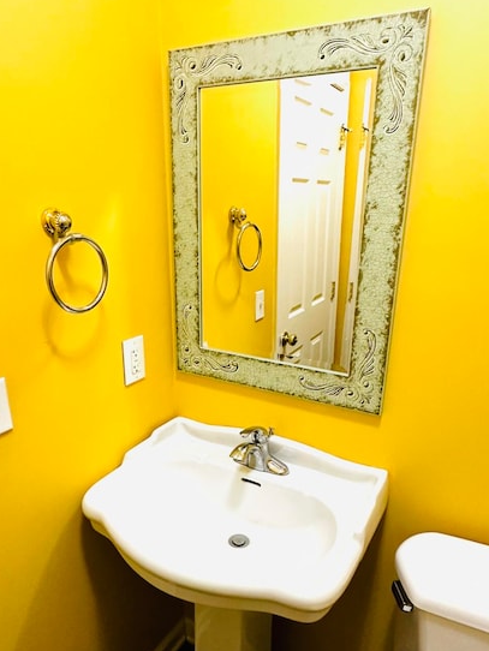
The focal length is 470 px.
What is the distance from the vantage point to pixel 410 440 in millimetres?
1102

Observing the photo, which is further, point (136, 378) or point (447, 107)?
point (136, 378)

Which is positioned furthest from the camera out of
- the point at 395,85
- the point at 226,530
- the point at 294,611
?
the point at 226,530

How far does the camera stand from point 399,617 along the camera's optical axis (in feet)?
3.45

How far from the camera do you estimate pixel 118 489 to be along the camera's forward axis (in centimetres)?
112

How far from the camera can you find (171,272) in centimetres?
133

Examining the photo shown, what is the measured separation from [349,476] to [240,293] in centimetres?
56

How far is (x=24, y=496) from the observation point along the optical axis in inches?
38.2

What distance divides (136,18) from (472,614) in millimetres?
1473

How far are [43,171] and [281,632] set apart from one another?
1463 mm

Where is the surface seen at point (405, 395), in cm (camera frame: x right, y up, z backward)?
(38, -17, -109)

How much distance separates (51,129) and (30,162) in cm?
9

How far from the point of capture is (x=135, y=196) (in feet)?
3.86

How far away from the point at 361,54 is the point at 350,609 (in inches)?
54.7

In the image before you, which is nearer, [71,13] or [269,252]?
[71,13]

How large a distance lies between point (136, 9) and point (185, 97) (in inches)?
8.1

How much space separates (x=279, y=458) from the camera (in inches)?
48.9

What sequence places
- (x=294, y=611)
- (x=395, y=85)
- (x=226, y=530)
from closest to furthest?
(x=294, y=611), (x=395, y=85), (x=226, y=530)

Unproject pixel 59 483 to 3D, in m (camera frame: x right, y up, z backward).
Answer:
(-0.43, -0.37, -1.05)

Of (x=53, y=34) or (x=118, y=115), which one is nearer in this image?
(x=53, y=34)

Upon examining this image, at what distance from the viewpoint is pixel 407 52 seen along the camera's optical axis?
3.10ft

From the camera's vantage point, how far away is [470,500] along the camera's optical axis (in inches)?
42.0

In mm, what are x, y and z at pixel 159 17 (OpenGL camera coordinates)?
(-209, 741, -1191)
